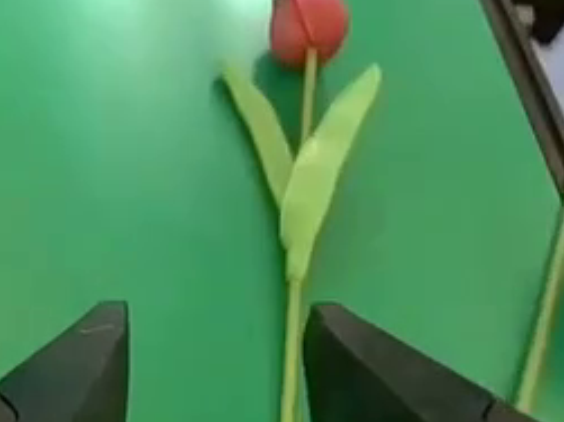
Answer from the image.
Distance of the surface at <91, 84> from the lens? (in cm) Around 29.9cm.
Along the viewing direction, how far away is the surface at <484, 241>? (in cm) 30.6cm.
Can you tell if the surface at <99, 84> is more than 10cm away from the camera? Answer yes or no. Yes
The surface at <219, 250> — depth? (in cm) The surface at <219, 250> sits about 26.6cm away.
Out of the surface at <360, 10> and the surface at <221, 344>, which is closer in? The surface at <221, 344> is closest.
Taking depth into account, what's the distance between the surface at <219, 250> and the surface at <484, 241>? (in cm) About 10.9cm, straight-line.
